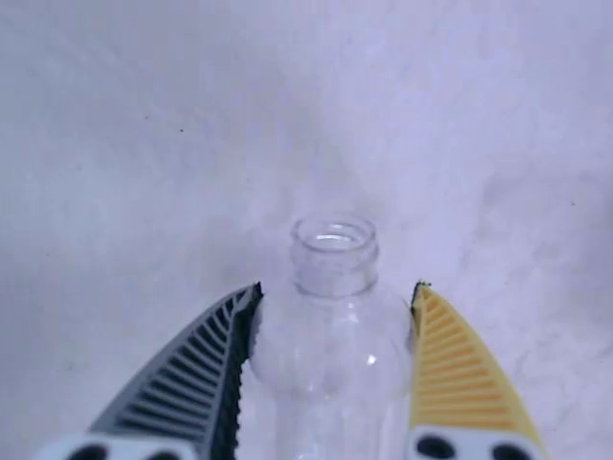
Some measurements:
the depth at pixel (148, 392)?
8.5 cm
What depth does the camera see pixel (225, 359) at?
9.6 cm
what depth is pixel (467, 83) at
15.9 cm
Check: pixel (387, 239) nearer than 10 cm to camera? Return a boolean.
False
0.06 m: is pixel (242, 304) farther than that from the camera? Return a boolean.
True
